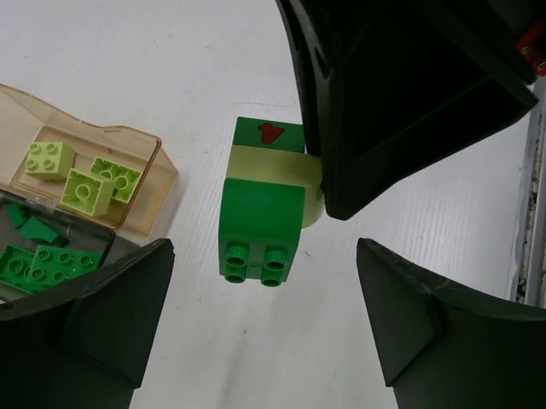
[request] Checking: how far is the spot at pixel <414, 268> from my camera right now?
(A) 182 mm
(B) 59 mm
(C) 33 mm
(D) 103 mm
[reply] D
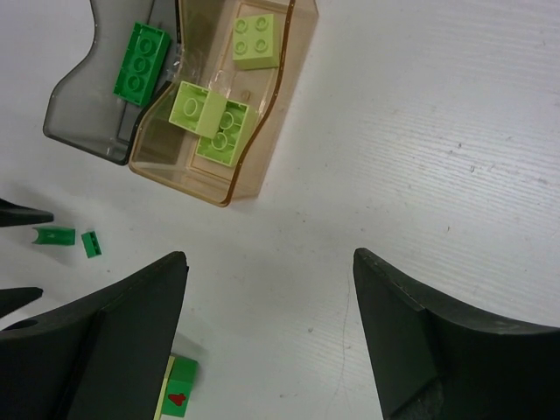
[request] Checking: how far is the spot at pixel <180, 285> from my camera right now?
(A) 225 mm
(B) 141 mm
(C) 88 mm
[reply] B
